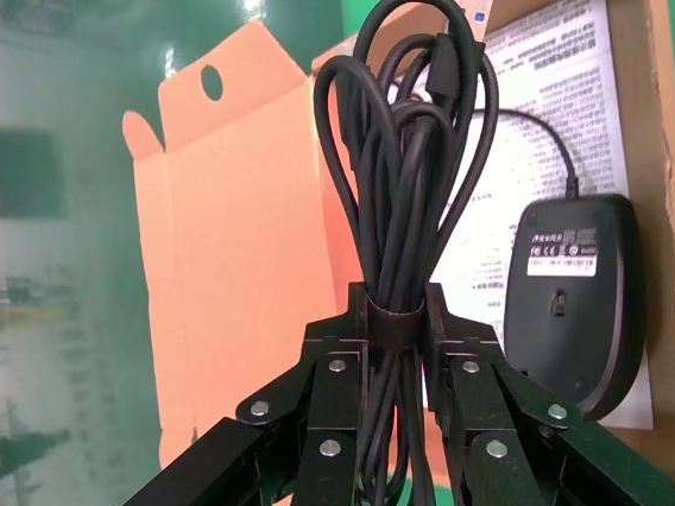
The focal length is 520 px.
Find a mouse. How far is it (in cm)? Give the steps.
Location: (573, 303)
Edges: (507, 290), (644, 301)
Span in pixels = √((644 - 507)² + (301 - 290)²) = 137 px
Real span ≈ 5.7 cm
Depth = focal length × real span / span in pixels = 520 × 5.7 / 137 = 21.6 cm
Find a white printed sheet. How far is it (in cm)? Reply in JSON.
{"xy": [565, 83], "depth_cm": 23.7}
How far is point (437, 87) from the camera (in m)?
0.136
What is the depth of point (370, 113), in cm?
14.1
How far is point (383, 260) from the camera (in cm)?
14.9
